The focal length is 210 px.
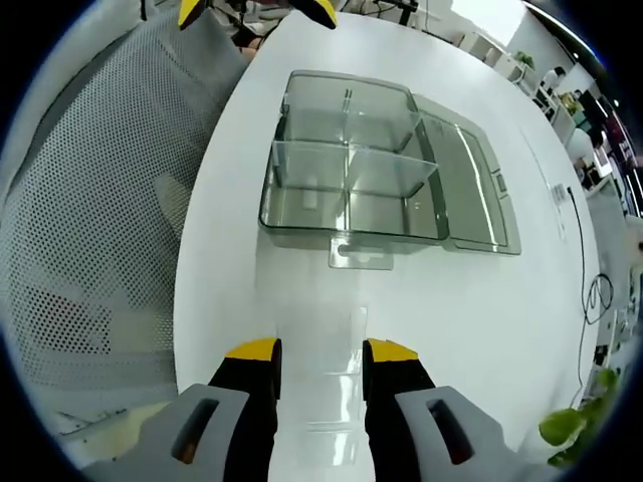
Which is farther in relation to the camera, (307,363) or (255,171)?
(255,171)

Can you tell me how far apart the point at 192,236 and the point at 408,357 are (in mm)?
173

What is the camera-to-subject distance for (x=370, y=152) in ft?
0.406

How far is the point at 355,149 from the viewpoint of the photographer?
0.123 m

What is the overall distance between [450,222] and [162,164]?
0.260 meters

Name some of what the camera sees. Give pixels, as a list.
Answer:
- open clear plastic box [347, 192]
- mesh chair seat [91, 201]

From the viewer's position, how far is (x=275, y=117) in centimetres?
19.1

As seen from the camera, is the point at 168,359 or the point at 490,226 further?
the point at 490,226

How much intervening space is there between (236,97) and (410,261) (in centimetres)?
26.4

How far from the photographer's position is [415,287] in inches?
6.21

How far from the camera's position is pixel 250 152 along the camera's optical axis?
17.7cm

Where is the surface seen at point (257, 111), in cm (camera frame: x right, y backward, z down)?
(-7.1, -19.2, -14.6)

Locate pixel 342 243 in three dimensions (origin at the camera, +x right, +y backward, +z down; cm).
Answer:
(1.1, -11.7, -0.1)

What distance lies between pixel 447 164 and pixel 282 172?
14.6cm

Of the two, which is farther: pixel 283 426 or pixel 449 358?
pixel 449 358

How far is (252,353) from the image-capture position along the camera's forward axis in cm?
8.5

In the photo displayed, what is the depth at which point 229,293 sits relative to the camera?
14.5cm

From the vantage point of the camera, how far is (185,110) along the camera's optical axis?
169 millimetres
